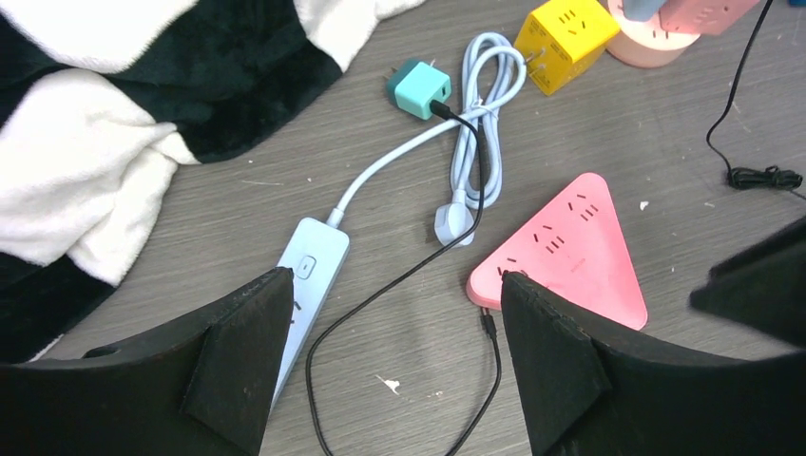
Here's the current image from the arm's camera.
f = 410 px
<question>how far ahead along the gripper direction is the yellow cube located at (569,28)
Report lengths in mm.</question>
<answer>around 273 millimetres</answer>
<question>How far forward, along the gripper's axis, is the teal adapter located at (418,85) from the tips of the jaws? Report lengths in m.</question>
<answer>around 0.245 metres</answer>
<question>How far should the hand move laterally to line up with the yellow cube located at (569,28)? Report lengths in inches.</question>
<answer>5.7 inches to the right</answer>
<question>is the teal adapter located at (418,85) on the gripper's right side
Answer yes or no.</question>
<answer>yes</answer>
